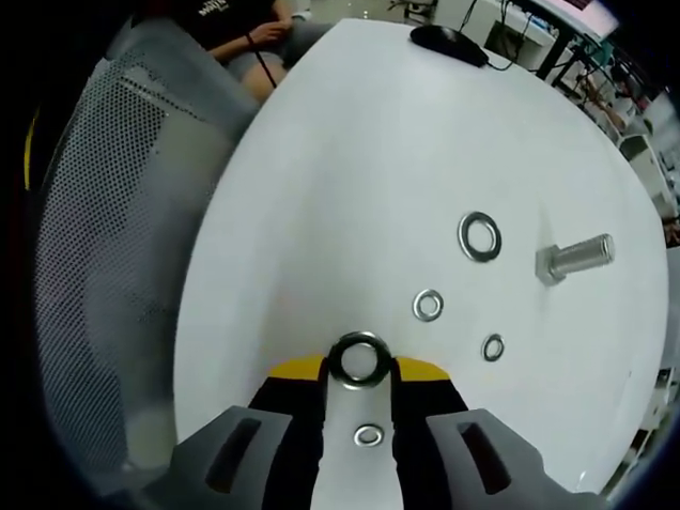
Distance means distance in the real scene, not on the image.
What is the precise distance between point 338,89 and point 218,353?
0.231 metres

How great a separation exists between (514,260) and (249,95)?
0.851 feet

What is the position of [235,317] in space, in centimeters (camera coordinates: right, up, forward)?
(-6.6, -3.8, 12.8)

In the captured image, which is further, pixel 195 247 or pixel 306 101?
pixel 306 101

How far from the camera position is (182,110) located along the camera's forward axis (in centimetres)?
12.1

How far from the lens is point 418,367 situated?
0.091 metres

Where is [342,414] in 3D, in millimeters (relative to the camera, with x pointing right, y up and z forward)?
(1, -95, 111)

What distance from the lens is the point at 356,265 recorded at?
130 mm

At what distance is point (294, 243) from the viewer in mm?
136

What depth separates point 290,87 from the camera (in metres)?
0.171

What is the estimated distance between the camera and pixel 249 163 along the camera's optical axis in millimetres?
152

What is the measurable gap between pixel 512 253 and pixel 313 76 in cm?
23.5

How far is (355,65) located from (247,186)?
17.1 cm

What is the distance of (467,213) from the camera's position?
133mm

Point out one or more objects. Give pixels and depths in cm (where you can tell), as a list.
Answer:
- large washer (479, 235): 12.9 cm
- small washer (370, 433): 10.7 cm
- steel bolt (576, 257)
- mesh chair (118, 213)

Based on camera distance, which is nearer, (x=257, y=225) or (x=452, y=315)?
(x=452, y=315)

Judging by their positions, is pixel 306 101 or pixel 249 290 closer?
pixel 249 290

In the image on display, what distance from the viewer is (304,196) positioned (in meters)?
0.142
